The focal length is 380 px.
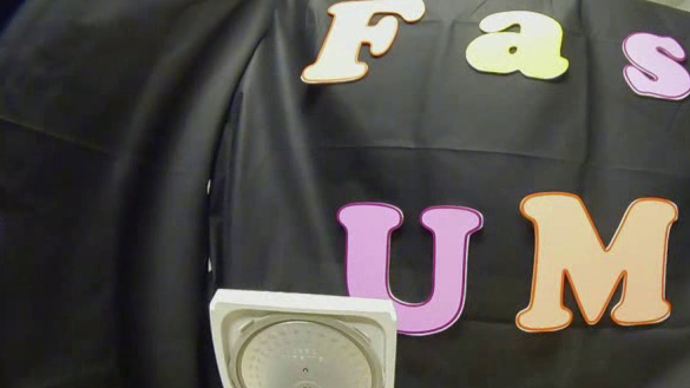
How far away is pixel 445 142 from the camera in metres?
0.797

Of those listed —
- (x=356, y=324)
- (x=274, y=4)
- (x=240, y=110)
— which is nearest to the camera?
(x=356, y=324)

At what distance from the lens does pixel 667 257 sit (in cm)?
56.5

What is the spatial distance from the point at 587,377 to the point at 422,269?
0.455 m

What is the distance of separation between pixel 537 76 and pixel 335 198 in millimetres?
567

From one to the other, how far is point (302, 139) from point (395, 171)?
0.261 meters

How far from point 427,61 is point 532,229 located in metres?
0.523

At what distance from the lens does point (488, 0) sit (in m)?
0.861

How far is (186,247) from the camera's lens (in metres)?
0.783

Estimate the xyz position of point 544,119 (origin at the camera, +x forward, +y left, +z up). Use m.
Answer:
(0.727, -0.417, 0.198)

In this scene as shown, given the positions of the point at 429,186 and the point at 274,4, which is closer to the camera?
the point at 429,186

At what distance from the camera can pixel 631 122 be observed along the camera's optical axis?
65.8cm

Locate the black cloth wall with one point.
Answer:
(94, 224)

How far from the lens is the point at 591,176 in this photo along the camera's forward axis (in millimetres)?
665

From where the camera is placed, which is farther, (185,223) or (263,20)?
(263,20)

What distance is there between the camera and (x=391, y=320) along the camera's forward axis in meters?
0.443

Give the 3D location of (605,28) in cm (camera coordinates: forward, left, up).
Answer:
(73.3, -61.1, 53.2)

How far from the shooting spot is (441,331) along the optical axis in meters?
0.722
